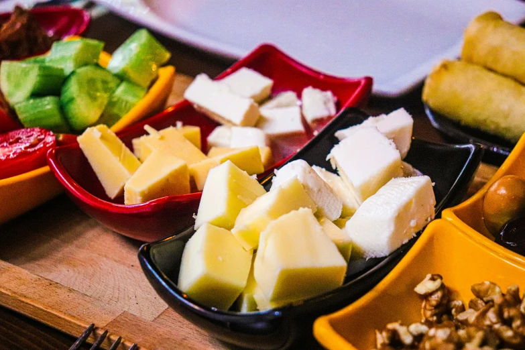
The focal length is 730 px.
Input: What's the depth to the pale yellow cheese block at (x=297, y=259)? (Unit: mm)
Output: 232 mm
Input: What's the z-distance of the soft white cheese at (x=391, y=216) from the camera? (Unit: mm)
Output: 248 mm
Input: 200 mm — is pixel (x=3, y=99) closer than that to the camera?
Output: No
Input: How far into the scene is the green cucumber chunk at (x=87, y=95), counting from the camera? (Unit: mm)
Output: 345 mm
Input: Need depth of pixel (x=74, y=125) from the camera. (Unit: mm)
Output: 347 mm
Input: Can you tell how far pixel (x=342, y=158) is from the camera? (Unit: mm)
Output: 285 mm
